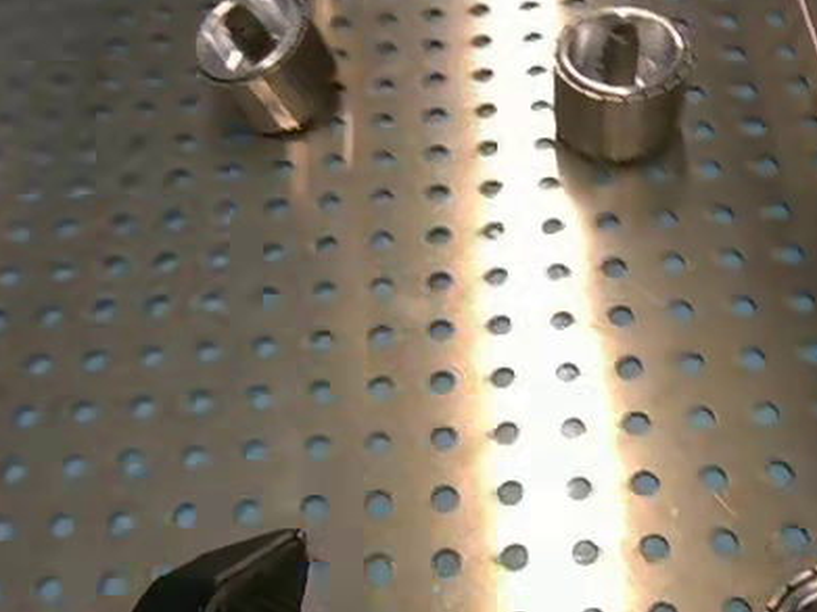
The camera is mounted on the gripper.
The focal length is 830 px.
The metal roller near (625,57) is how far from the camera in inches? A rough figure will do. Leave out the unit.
9
